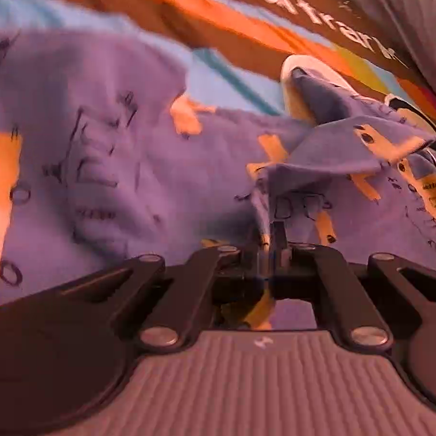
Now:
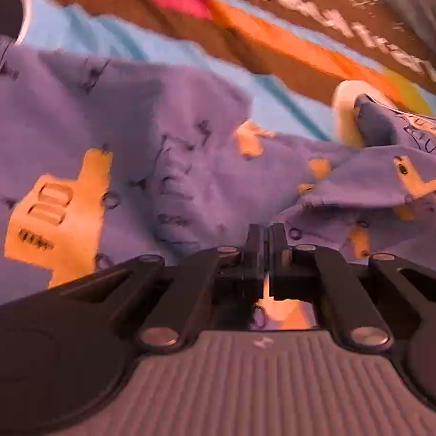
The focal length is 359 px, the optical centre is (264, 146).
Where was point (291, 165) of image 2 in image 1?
[237, 143]
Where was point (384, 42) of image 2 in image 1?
[330, 19]
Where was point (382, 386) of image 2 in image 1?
on the gripper
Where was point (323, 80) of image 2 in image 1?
[269, 55]
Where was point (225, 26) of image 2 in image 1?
[160, 1]
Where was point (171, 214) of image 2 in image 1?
[92, 205]
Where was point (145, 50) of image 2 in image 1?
[69, 25]
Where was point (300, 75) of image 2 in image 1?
[243, 50]
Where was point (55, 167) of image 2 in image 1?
out of view
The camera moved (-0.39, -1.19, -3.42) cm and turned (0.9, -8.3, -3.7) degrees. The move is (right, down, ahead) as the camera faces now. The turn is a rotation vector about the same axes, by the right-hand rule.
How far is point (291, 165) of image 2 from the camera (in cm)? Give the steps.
In image 1: (237, 143)
Lens distortion: small
Without the rotation = (237, 143) rotated by (-0.9, 8.3, 3.7) degrees = (289, 149)
Disparity in y = 149 - 165 = -16 px
Pixels from centre = 149 - 146 = 3 px
Depth = (focal length × move down - pixels from centre × move ahead) / disparity = (359 × (-1.19) - 3 × (-3.42)) / (-16) = (-427.21 - (-10.26)) / (-16) = -416.95 / (-16) = 26.1 cm
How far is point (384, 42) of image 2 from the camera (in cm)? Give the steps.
In image 1: (330, 19)
Lens distortion: too large to triangulate
Depth by eye ≈ 56.0 cm
